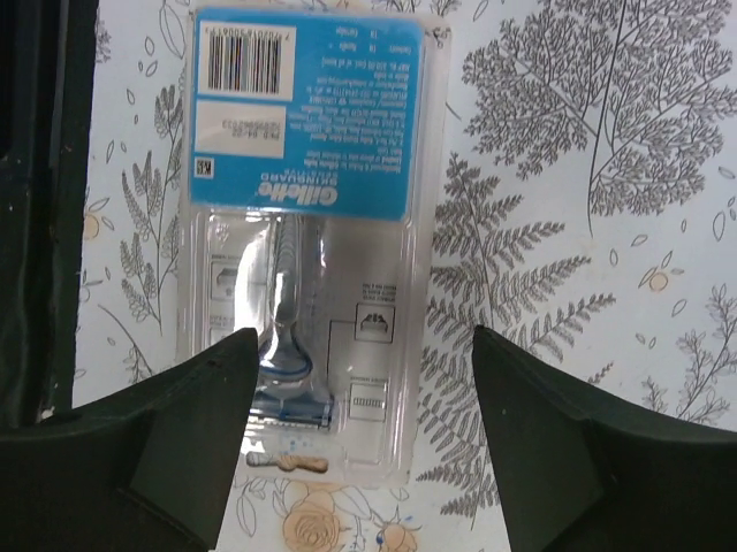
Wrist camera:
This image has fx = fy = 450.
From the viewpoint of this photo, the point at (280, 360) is 0.18 metres away.
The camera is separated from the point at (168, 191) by 0.19 metres.
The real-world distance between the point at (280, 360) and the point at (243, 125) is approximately 0.09 metres.
